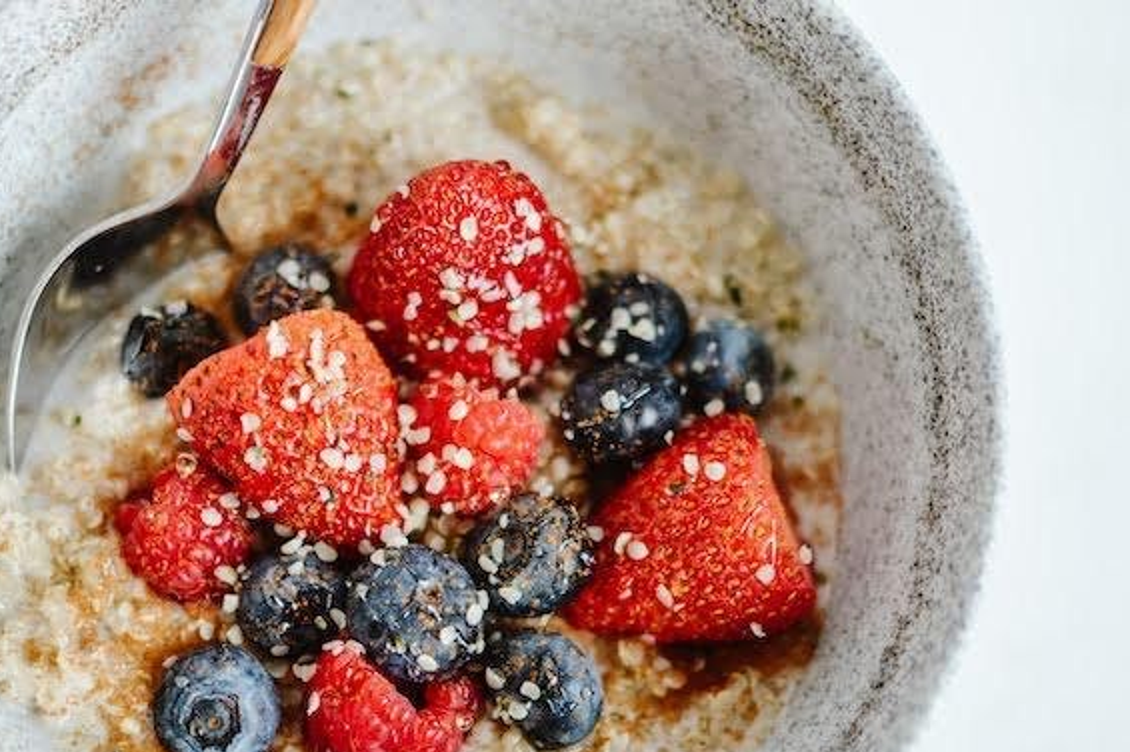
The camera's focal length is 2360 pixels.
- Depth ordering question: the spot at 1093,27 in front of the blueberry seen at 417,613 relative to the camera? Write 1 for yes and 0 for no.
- 0
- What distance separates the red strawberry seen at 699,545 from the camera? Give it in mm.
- The camera is 269 mm from the red strawberry seen at 699,545.
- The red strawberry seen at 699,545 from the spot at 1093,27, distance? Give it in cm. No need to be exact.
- approx 9 cm
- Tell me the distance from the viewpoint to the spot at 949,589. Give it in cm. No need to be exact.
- Around 25 cm.
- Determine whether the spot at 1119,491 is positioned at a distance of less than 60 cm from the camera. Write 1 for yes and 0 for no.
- 1
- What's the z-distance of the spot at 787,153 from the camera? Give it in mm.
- Looks like 283 mm.
